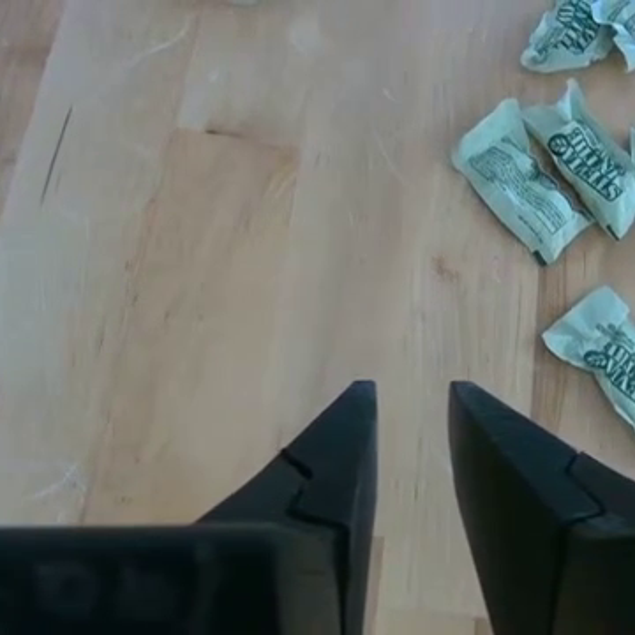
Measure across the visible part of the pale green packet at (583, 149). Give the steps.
True span ≈ 4.9 cm
Endpoints: (553, 106), (632, 219)
Span in the image = √((632 − 553)² + (219 − 106)²) = 138 px
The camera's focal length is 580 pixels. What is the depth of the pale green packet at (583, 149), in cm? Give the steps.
Depth = focal length × true span ÷ span in the image = 580 × 4.9 ÷ 138 = 20.6 cm
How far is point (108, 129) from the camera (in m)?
0.192
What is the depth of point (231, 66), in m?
0.203
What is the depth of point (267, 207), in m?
0.192
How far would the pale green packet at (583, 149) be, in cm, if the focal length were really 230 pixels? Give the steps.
Depth = focal length × true span ÷ span in the image = 230 × 4.9 ÷ 138 = 8.2 cm
